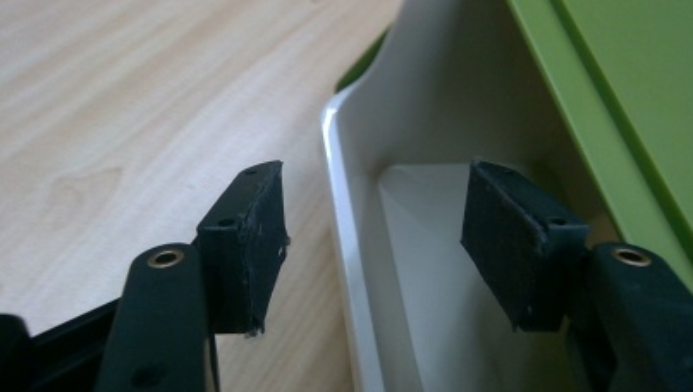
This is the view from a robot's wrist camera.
How far away does the spot at (241,18) sit from the point where this was shot? [m] A rough figure will do. Answer in JSON.
Answer:
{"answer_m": 0.25}
How far away from the viewer does the spot at (284,327) sit? [m] A rough figure will do. Answer in JSON.
Answer:
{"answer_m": 0.17}
The spot at (272,109): how much farther than the spot at (315,384)? [m] A rough figure will do. Answer in JSON.
Answer:
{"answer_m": 0.06}
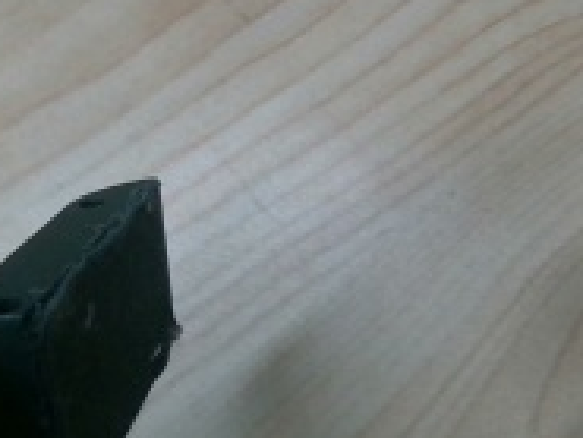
How far away does the spot at (253,181) sit from the point where this was shot? [m] A rough figure will do. Answer in JSON.
Answer:
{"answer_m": 0.14}
How far away from the viewer does the spot at (291,67) sit? [m] A rough figure will do. Answer in JSON.
Answer:
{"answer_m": 0.15}
The spot at (61,1): how much farther than the spot at (455,370)? [m] A rough figure will do. Answer in JSON.
Answer:
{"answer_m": 0.05}
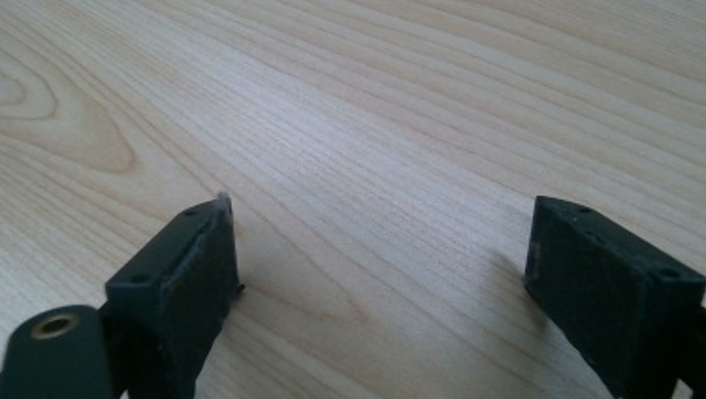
How far away does the spot at (309,317) sit from the point where this was shot? [m] A rough figure will do. Answer in JSON.
Answer:
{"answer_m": 0.11}
How far away from the viewer does the spot at (505,373) sit? [m] A rough figure will do. Answer in JSON.
Answer:
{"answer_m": 0.11}
The spot at (558,74): how much farther than the spot at (55,142)? [m] A rough figure will do. Answer in JSON.
Answer:
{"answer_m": 0.02}
